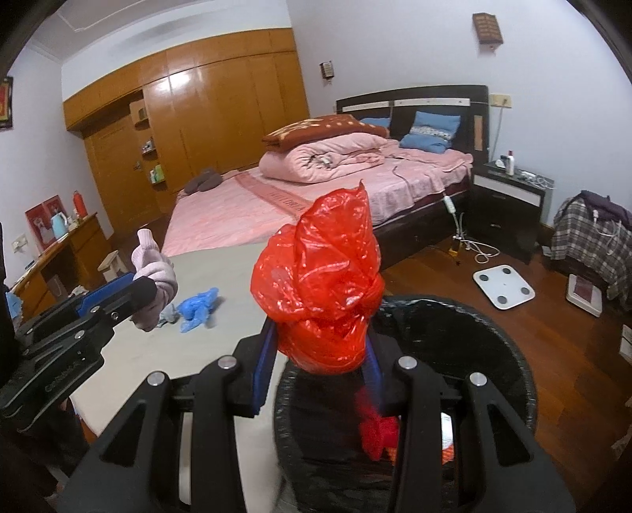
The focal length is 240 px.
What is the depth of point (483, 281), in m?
0.998
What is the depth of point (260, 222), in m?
0.961
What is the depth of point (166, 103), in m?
2.233
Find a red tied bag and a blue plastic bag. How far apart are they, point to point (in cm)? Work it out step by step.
Red tied bag: at (316, 282), depth ≈ 9.0 cm
Blue plastic bag: at (196, 309), depth ≈ 41.5 cm
Difference in the image plane ≈ 24.6 cm
Depth difference = 41.5 − 9.0 = 32.5 cm
Distance = √(difference in the image plane² + depth difference²) = √(24.6² + 32.5²) = 40.8 cm
